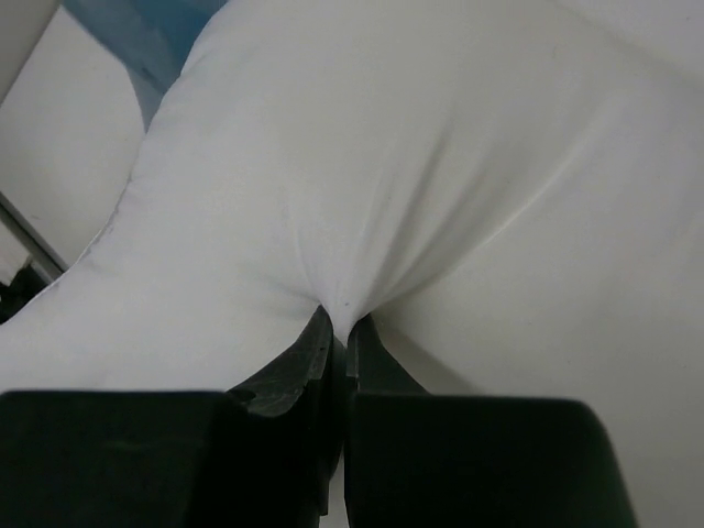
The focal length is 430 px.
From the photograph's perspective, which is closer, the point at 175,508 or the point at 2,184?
the point at 175,508

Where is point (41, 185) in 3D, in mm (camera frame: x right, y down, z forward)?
(-397, -93, 528)

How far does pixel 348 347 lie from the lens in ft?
0.34

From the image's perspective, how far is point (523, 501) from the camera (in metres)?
0.03

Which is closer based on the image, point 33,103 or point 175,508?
point 175,508

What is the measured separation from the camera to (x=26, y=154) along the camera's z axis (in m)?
0.54

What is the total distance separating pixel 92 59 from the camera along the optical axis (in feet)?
1.71

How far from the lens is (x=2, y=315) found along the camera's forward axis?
0.48m

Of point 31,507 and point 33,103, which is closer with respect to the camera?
point 31,507

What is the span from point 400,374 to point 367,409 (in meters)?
0.06

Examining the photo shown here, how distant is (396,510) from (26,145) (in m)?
0.69

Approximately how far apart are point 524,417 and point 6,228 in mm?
671

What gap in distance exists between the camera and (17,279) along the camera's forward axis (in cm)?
50.7

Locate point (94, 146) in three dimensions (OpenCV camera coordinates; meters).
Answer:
(-0.318, -0.135, 0.507)

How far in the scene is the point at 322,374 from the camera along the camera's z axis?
0.09 meters

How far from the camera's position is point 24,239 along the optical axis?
20.59 inches

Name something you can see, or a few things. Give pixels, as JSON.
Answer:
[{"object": "pillow", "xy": [363, 176]}]

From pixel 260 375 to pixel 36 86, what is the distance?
657 millimetres
